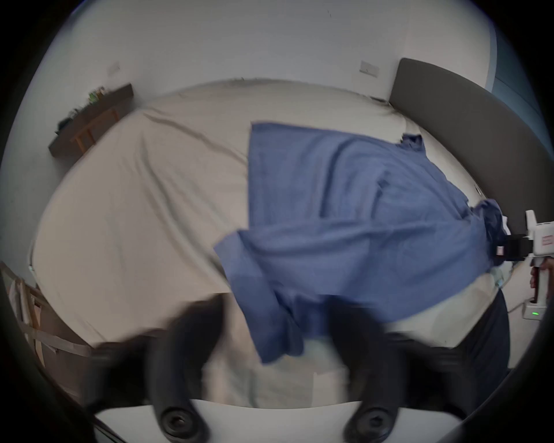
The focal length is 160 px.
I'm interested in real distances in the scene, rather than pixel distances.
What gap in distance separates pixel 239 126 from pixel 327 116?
10.85 inches

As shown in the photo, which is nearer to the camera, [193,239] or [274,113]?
[193,239]

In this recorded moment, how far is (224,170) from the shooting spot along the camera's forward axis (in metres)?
0.24

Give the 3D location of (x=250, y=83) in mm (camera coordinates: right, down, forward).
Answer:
(-169, -874, 785)

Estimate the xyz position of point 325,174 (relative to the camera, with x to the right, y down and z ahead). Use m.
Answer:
(0.077, -0.076, 0.247)

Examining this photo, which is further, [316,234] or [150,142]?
[150,142]

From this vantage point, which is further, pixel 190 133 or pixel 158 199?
pixel 190 133

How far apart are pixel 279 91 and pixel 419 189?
735 mm

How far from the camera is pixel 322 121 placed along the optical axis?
0.40m

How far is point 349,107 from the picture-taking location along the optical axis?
0.56 meters

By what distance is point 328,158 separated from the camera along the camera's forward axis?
0.912 ft

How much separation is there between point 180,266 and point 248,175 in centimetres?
15.5

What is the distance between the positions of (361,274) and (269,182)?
16.4 cm

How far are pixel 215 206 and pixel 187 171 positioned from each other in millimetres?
104

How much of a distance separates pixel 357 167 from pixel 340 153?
0.05 metres

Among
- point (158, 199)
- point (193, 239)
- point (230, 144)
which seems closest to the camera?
point (193, 239)

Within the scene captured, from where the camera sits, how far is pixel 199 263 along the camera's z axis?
15.9cm

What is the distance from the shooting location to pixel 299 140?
30.4 cm

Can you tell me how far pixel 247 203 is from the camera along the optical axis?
8.01 inches

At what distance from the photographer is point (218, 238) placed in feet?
0.58

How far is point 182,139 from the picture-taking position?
0.31m

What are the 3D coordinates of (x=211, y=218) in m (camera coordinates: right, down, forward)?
(-0.081, -0.005, 0.192)

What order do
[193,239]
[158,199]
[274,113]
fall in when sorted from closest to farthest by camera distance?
1. [193,239]
2. [158,199]
3. [274,113]
